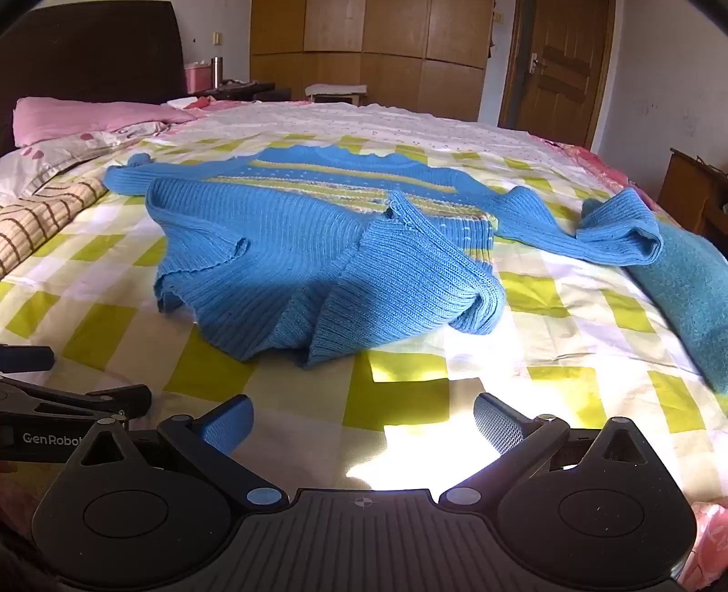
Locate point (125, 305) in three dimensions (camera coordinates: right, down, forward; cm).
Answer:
(-18.8, -0.8, 22.0)

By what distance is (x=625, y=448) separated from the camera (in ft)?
0.222

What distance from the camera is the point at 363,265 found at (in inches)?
7.89

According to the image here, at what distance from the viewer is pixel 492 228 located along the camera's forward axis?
31.8 centimetres

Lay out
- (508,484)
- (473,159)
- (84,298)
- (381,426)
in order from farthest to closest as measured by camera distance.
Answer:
1. (473,159)
2. (84,298)
3. (381,426)
4. (508,484)

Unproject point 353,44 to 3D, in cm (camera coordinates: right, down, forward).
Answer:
(-7.8, -184.0, 177.3)

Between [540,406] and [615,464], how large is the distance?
133 mm

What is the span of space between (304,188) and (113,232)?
0.777 feet

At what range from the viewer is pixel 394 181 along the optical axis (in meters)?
0.401

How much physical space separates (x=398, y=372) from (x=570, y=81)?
3.136m

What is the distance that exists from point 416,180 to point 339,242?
0.236 m

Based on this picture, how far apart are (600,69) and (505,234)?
10.481ft

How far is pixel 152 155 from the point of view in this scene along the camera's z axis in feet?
1.802

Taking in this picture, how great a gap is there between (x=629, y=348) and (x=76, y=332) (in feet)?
1.452

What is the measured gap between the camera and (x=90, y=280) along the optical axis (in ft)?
0.789

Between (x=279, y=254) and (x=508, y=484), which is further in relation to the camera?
(x=279, y=254)

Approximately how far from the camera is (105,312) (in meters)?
0.212

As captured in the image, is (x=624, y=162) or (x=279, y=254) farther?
(x=624, y=162)

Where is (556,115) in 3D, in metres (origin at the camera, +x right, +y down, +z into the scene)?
(1.609, -1.676, 2.158)

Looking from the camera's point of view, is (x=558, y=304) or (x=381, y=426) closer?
(x=381, y=426)

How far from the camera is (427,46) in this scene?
1.719 m

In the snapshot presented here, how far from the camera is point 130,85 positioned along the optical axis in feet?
2.947

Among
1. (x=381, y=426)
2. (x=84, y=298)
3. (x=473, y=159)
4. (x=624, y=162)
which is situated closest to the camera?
(x=381, y=426)
